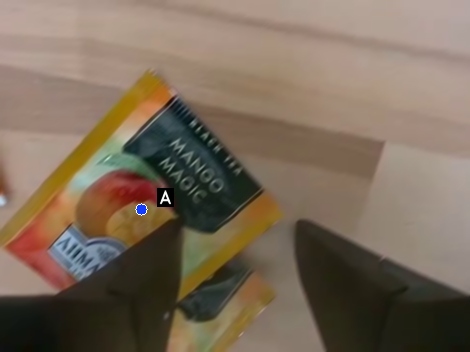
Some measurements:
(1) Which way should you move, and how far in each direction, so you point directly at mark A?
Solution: 3.4 cm to the left and 0.8 cm up
